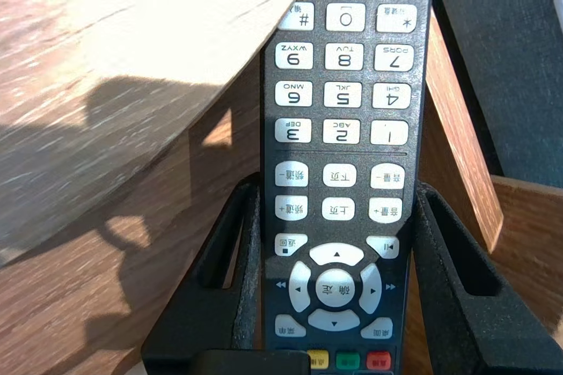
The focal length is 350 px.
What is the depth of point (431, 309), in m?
0.08
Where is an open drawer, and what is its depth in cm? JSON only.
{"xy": [554, 241], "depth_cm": 13.5}
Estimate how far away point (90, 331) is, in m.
0.17
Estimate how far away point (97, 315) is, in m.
0.17
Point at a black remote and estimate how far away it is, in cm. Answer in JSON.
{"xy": [340, 107], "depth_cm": 9.0}
